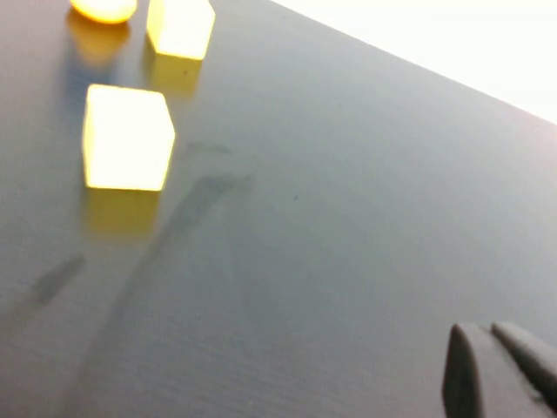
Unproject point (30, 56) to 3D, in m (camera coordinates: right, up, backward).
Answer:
(-0.150, 0.099, -0.330)

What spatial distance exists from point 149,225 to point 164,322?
0.188 ft

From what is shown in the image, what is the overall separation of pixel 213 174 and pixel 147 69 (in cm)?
11.5

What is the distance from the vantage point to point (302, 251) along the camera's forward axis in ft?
0.927

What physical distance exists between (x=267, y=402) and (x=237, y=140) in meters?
0.183

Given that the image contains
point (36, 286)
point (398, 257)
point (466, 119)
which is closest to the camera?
point (36, 286)

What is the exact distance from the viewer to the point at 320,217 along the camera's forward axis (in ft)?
1.023

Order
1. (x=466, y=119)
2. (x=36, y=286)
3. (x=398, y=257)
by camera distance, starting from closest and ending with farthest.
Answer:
(x=36, y=286)
(x=398, y=257)
(x=466, y=119)

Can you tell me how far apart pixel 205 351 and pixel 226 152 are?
0.481ft

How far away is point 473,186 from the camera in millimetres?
410

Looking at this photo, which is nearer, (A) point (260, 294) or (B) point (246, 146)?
(A) point (260, 294)

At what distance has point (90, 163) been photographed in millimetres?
256

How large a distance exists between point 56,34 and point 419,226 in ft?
0.902

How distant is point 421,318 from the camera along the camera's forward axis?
0.904 ft

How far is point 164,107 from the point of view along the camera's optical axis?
0.268m

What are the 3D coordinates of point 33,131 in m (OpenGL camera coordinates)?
(-0.125, 0.044, -0.279)

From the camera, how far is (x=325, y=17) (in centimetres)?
59.7

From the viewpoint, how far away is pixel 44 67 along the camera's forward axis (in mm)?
327

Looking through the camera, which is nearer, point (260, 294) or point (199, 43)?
point (260, 294)

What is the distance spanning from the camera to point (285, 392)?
8.41 inches

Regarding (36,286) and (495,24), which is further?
(495,24)

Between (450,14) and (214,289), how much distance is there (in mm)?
475

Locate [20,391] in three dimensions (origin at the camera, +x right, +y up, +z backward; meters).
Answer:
(-0.084, -0.059, -0.178)
